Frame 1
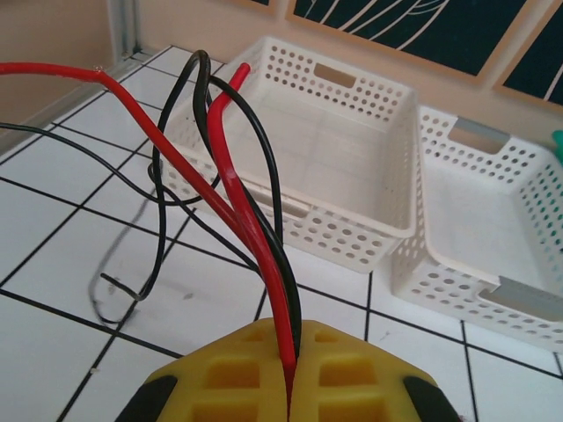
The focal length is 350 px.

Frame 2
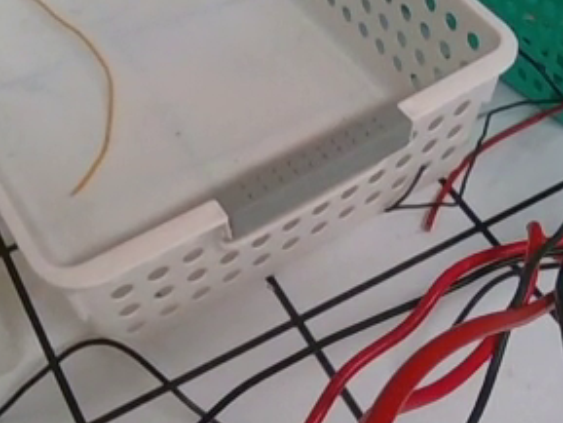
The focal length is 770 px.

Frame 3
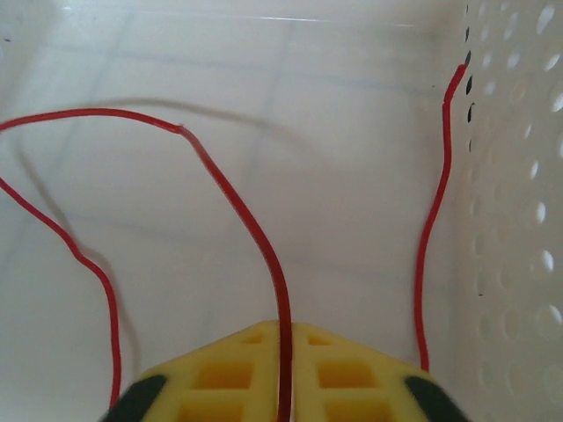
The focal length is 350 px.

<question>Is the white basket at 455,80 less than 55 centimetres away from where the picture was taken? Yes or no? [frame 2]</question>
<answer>yes</answer>
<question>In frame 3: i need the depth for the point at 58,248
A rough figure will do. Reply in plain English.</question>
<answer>The z-distance from the camera to the point at 58,248 is 16 centimetres.</answer>
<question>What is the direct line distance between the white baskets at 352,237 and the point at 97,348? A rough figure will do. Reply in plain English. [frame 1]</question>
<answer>Measured point to point, the white baskets at 352,237 and the point at 97,348 are 23 centimetres apart.</answer>
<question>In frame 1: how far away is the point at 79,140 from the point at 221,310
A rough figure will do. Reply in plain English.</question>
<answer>The direct distance between the point at 221,310 and the point at 79,140 works out to 27 centimetres.</answer>
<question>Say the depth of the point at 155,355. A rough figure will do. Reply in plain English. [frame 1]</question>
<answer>The distance between the lens and the point at 155,355 is 26 centimetres.</answer>
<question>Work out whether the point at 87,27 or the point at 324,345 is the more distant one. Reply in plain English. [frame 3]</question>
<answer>When the point at 87,27 and the point at 324,345 are compared by camera distance, the farther is the point at 87,27.</answer>
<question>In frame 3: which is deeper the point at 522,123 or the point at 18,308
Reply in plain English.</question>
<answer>Between the point at 522,123 and the point at 18,308, the greater distance from the camera belongs to the point at 18,308.</answer>
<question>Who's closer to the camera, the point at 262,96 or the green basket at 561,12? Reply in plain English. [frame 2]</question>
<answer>Of the point at 262,96 and the green basket at 561,12, nearest the camera position is the green basket at 561,12.</answer>
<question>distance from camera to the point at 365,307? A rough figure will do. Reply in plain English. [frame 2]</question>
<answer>The image puts the point at 365,307 at a depth of 34 centimetres.</answer>
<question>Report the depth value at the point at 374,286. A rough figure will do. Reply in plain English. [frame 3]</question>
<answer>The range from the camera to the point at 374,286 is 14 centimetres.</answer>
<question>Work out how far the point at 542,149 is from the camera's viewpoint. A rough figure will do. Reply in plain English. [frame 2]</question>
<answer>The distance between the lens and the point at 542,149 is 39 centimetres.</answer>
